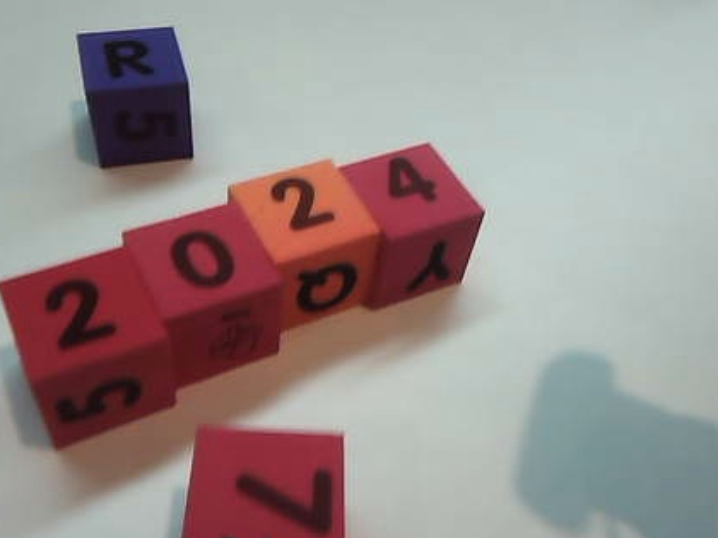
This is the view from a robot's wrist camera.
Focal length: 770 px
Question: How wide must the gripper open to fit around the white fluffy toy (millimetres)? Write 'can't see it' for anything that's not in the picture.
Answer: can't see it

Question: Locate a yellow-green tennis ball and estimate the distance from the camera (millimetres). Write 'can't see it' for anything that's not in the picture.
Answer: can't see it

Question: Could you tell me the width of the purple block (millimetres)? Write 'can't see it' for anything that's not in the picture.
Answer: The purple block has a width of 50 mm.

